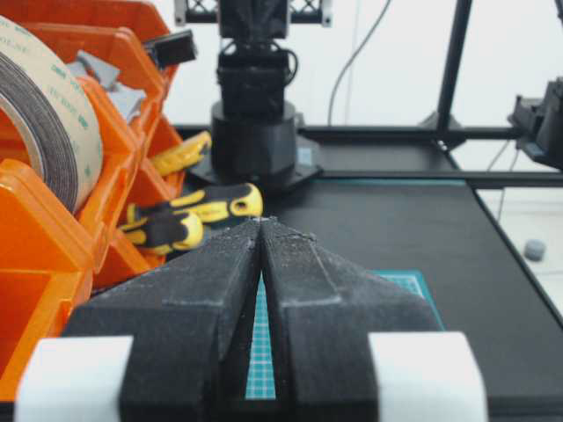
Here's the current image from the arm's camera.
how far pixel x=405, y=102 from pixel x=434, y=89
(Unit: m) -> About 0.110 m
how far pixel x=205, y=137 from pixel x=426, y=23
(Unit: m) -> About 1.621 m
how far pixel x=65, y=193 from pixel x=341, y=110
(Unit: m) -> About 1.855 m
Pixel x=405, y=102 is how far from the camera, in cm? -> About 205.0 cm
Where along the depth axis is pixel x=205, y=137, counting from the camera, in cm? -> About 51.0 cm
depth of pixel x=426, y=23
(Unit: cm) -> About 190.9 cm
